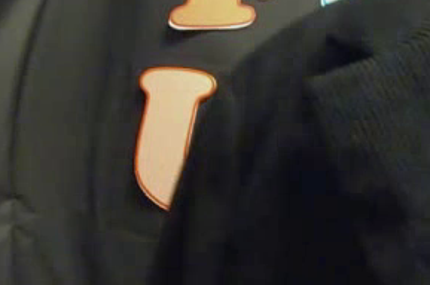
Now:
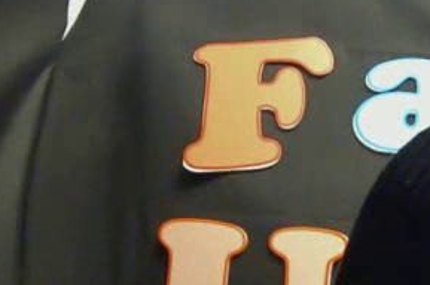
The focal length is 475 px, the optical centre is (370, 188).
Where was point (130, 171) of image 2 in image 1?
[122, 31]
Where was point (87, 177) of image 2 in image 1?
[83, 37]
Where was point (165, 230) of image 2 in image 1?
[146, 77]
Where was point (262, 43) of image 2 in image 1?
out of view
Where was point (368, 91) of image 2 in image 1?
out of view
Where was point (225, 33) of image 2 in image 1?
out of view
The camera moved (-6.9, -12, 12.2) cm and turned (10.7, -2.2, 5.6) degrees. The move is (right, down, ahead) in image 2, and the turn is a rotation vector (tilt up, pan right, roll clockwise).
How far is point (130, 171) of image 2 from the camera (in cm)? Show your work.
Same point in image 1: (122, 31)
Lens distortion: too large to triangulate
Depth ≈ 79.9 cm
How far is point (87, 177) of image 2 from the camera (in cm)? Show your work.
Same point in image 1: (83, 37)
Lens distortion: too large to triangulate
Depth ≈ 77.6 cm
